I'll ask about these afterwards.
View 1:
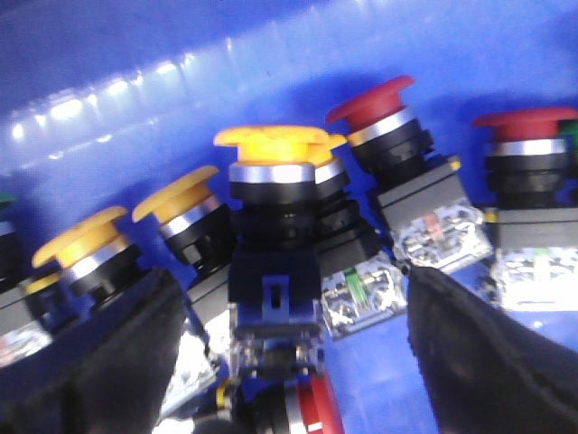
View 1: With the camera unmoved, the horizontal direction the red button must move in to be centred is left.
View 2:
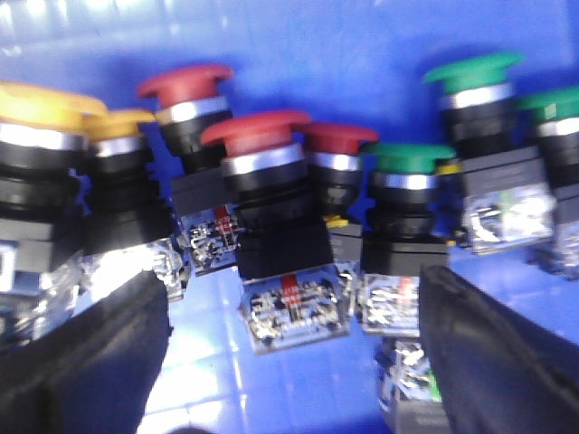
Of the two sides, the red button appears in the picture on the left.
